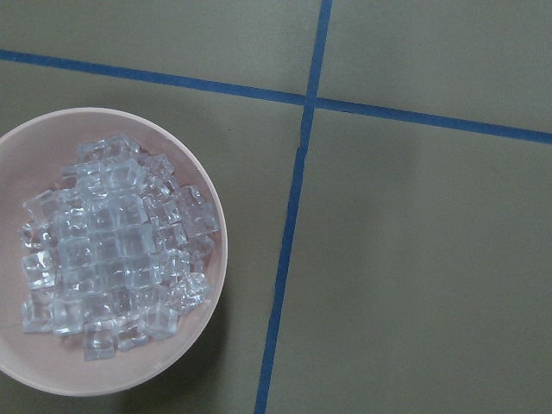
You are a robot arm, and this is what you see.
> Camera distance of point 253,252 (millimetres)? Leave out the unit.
374
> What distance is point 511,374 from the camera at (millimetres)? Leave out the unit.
365
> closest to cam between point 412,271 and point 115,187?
point 115,187
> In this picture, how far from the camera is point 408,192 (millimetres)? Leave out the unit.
375
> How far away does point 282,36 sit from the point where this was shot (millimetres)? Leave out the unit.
384
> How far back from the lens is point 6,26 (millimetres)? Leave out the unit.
389
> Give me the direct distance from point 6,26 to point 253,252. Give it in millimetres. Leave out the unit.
328
